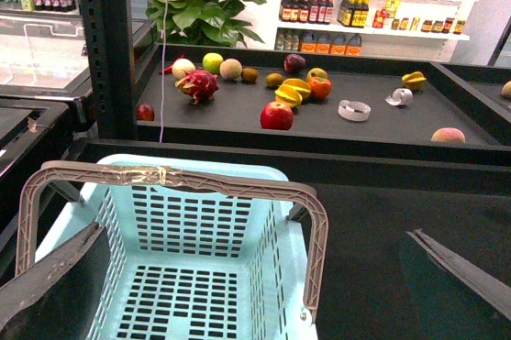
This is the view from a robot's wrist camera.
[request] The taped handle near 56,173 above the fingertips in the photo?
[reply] yes
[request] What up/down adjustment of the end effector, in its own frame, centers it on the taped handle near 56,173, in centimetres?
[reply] 10.0 down
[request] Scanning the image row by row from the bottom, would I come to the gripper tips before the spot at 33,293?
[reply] no
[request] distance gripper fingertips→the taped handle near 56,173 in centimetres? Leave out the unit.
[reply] 28.1
